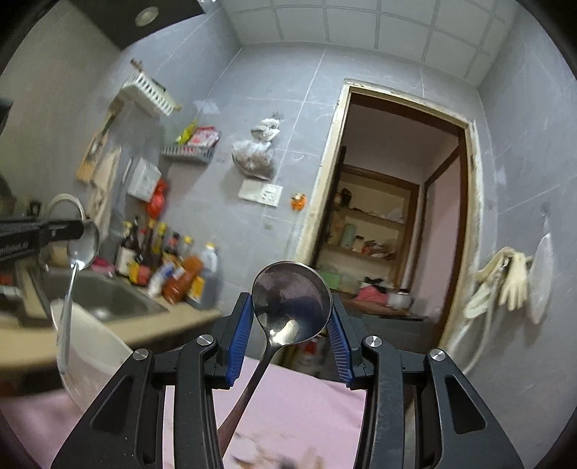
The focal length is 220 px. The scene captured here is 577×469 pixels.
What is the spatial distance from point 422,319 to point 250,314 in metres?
1.298

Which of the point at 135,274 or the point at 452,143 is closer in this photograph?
the point at 135,274

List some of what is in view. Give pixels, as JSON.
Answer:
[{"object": "holder", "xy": [92, 355]}]

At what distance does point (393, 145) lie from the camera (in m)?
1.777

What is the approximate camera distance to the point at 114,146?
0.626 meters

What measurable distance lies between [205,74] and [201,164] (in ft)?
1.926

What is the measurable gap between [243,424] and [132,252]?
29.92 inches

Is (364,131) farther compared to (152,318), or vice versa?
(364,131)

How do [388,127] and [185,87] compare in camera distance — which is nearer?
[185,87]

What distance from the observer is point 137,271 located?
690 millimetres

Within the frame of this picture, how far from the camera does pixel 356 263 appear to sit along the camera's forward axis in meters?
2.042

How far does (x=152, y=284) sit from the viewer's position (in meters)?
0.699

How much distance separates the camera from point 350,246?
204.4cm

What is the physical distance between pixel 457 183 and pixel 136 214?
1.902 metres

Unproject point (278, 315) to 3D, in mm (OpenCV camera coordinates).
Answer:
(-4, 37, 104)

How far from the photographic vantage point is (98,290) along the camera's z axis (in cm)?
59.1

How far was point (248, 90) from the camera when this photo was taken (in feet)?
3.233

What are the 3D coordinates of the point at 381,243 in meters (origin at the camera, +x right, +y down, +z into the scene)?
(0.932, 0.023, 2.031)
